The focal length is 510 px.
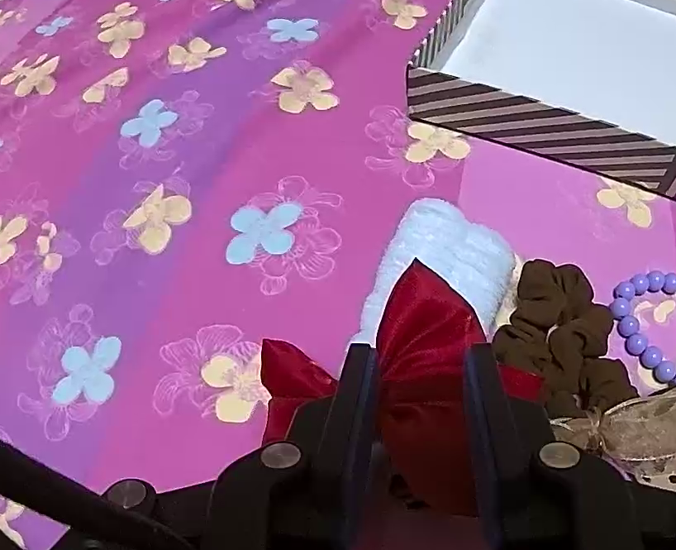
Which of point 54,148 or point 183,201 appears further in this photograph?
point 54,148

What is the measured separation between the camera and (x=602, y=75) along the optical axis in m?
0.283

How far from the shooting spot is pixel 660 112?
0.858ft

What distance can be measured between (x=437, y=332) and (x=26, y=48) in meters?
0.482

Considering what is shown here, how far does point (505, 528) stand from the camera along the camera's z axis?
0.068 m

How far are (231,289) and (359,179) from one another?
8.7 centimetres

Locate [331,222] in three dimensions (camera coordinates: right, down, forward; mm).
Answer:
(-3, -26, 250)

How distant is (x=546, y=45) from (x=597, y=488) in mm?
322

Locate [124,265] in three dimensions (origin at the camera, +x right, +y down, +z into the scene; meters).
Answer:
(-0.112, -0.003, 0.250)

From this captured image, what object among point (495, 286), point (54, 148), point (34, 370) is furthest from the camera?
point (54, 148)

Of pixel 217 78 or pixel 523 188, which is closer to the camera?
pixel 523 188

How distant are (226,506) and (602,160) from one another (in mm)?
243

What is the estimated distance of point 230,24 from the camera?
0.349 m

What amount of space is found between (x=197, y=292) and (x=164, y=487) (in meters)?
0.092

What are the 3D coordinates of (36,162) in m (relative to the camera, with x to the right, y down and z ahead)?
(-0.211, -0.070, 0.301)

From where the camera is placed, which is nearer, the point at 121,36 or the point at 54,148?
the point at 54,148

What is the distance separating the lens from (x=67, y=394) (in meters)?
0.217

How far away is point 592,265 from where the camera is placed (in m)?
0.218

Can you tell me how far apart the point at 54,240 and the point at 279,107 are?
0.158 m

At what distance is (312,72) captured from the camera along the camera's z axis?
30.1 cm

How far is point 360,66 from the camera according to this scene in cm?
31.0

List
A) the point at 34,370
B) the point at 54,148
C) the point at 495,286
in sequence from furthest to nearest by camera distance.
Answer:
1. the point at 54,148
2. the point at 34,370
3. the point at 495,286

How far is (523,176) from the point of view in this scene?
9.83 inches
